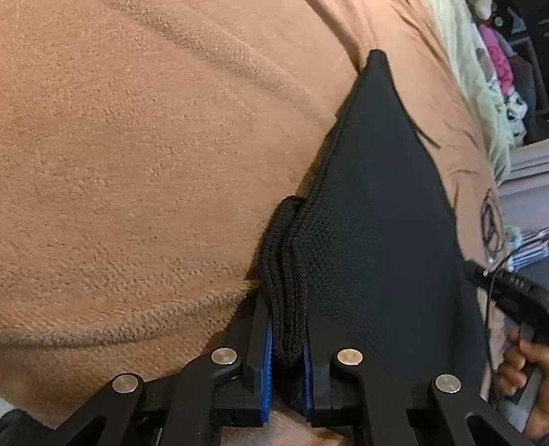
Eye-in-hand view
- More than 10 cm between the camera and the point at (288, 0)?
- yes
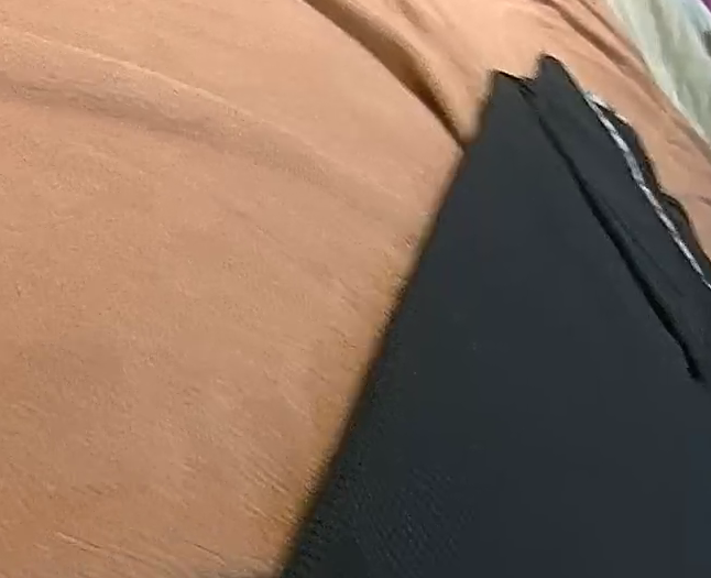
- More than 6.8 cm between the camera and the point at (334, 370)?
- yes
